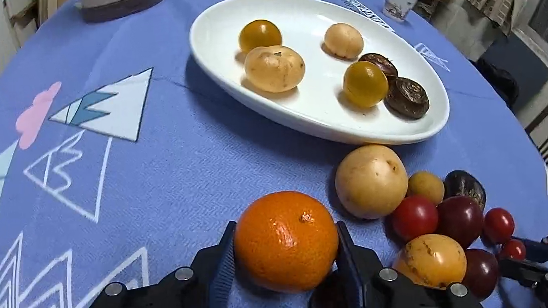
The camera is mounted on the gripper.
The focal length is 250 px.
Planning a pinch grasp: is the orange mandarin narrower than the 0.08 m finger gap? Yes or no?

yes

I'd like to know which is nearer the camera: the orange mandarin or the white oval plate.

the orange mandarin

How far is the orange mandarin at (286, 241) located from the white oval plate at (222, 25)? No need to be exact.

0.22 m

